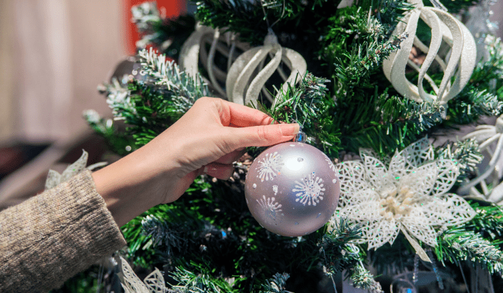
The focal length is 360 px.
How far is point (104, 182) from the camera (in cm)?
34.2
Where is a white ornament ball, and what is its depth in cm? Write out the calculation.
Position in the image: (292, 189)
Edge pixels: (245, 193), (339, 185)
Apparent size = √((339 − 245)² + (193 − 185)²) = 94 px
Actual size ≈ 7.7 cm
Depth = focal length × actual size / apparent size = 360 × 7.7 / 94 = 29.5 cm
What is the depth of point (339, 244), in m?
0.319
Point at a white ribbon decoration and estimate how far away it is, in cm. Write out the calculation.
Position in the image: (264, 72)
Edge pixels: (226, 90), (297, 52)
Apparent size = √((297 − 226)² + (90 − 52)²) = 81 px
Actual size ≈ 8.1 cm
Depth = focal length × actual size / apparent size = 360 × 8.1 / 81 = 36.0 cm
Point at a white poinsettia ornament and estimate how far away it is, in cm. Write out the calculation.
Position in the image: (401, 196)
Edge pixels: (341, 193), (467, 202)
Apparent size = √((467 − 341)² + (202 − 193)²) = 126 px
Actual size ≈ 12.1 cm
Depth = focal length × actual size / apparent size = 360 × 12.1 / 126 = 34.6 cm
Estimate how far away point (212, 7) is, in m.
0.385
